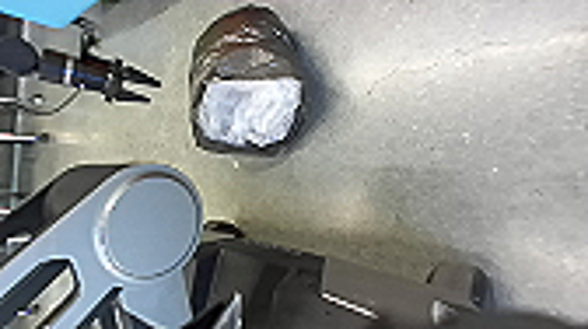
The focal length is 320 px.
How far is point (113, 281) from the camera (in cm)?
29.6
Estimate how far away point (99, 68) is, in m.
0.566
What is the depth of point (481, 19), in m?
0.544
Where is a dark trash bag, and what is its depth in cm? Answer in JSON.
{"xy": [246, 50], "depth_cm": 61.8}
